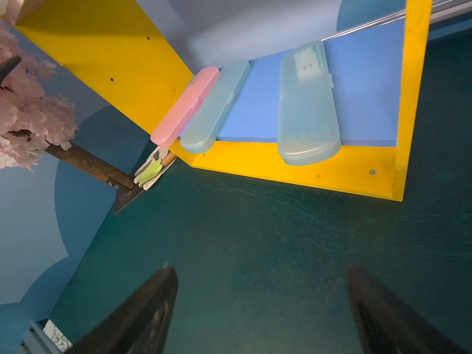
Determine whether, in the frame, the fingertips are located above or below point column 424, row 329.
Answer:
above
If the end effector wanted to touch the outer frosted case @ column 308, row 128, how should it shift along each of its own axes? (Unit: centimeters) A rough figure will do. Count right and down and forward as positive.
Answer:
[6, -2, 18]
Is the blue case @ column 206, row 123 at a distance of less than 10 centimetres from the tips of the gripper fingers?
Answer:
nope
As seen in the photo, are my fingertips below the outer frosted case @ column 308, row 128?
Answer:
yep
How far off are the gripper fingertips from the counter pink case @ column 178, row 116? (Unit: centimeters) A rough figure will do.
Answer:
41
